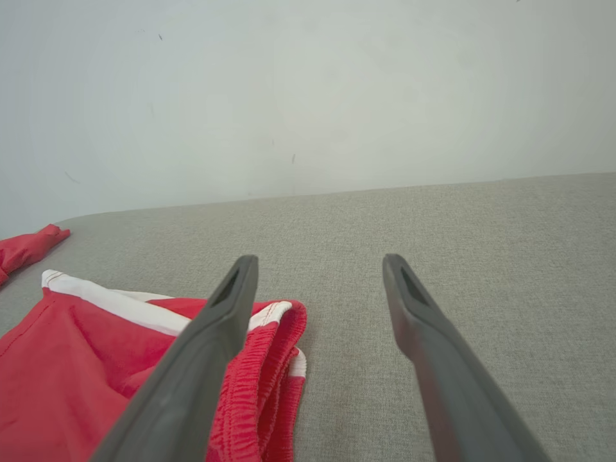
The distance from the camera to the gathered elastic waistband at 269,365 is 18.7 centimetres.
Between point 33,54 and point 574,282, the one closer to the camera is point 574,282.
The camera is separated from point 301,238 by 34.2 centimetres.
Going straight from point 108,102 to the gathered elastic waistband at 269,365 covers 66.6 centimetres.
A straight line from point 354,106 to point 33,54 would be 63.7 centimetres long.
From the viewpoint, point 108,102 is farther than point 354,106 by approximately 11.2 centimetres.
